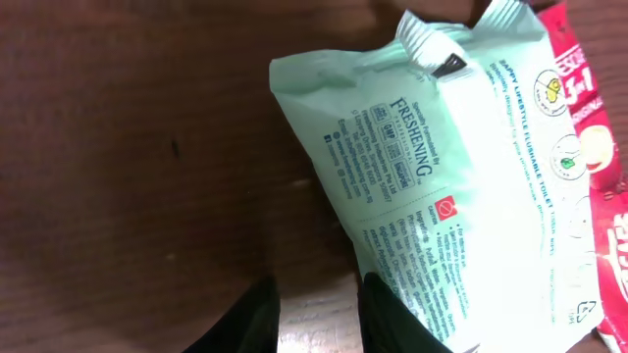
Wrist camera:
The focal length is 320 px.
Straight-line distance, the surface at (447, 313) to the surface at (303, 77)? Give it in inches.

It comes to 3.1 inches.

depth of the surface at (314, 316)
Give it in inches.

Depth: 4.2 inches.

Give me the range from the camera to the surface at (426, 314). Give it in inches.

Around 3.6 inches.

